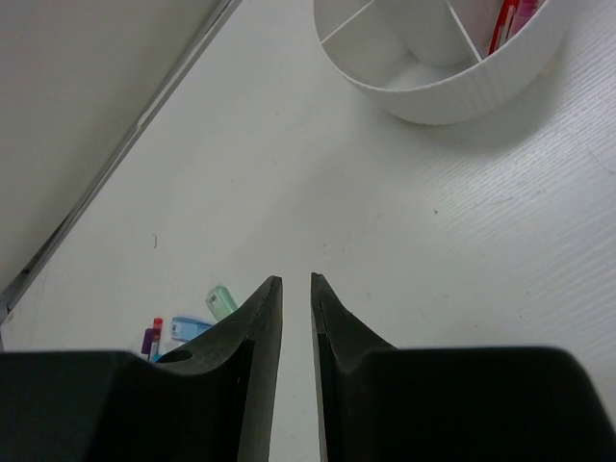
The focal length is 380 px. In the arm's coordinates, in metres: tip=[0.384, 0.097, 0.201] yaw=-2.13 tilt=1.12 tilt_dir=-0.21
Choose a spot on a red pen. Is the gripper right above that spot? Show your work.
Red pen: pixel (157, 327)
Where the gripper would land: (434, 282)
Offset right in the image: about -0.339 m
Offset up in the image: about -0.053 m
Image right, in the arm's axes = (cos(yaw), sin(yaw)) = (cos(-2.13), sin(-2.13)) = (-0.531, -0.848)
Image up, in the arm's axes = (-sin(yaw), cos(yaw)) = (0.848, -0.531)
Move = offset right * image right + offset up * image up = -0.339 * (-0.531, -0.848) + (-0.053) * (0.848, -0.531) = (0.135, 0.316) m
Goal = tip + move = (0.384, 0.097) + (0.135, 0.316) = (0.519, 0.413) m
Length of the move = sqrt(0.135^2 + 0.316^2) = 0.344 m
Lined up (within 0.02 m)? 0.344 >= 0.02, so no
